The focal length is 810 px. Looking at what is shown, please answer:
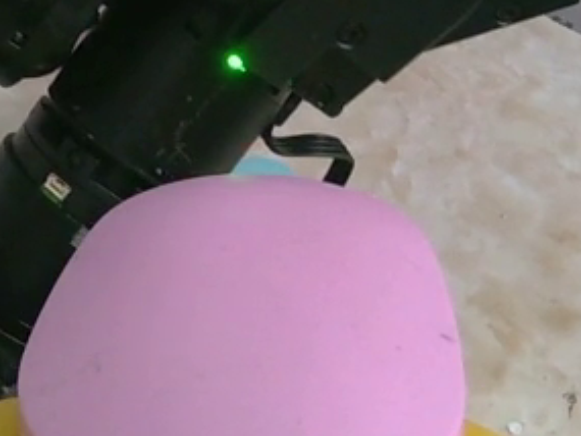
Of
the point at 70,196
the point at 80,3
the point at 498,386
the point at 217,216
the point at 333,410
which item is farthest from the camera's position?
the point at 498,386

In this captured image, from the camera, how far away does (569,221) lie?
0.52m

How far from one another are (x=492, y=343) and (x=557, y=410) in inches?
1.72

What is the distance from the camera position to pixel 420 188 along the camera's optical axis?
0.51 meters

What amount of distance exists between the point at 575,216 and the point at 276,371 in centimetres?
48.8

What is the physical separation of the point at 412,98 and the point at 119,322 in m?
0.52

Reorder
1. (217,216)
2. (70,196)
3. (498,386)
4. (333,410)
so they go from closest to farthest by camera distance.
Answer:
(333,410)
(217,216)
(70,196)
(498,386)

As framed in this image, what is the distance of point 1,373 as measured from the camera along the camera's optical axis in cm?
19.5

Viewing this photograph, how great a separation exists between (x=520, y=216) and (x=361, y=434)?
0.47 m

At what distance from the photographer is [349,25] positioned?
6.74 inches

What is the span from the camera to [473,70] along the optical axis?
62.4cm

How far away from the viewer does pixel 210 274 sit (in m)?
0.08

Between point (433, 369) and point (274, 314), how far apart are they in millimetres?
14

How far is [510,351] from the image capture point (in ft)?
1.40

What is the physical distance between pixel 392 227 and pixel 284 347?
0.02 meters

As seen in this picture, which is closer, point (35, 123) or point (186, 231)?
point (186, 231)

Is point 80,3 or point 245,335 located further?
point 80,3

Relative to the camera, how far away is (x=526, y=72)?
63.9 cm

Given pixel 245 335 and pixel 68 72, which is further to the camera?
pixel 68 72

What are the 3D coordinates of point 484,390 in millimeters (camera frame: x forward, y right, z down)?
(405, 93, 83)

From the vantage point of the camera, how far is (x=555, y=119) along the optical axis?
0.60 m

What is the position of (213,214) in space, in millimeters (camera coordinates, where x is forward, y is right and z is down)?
(86, -8, 0)

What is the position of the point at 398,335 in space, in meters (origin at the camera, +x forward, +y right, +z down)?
(0.073, 0.009, 0.010)
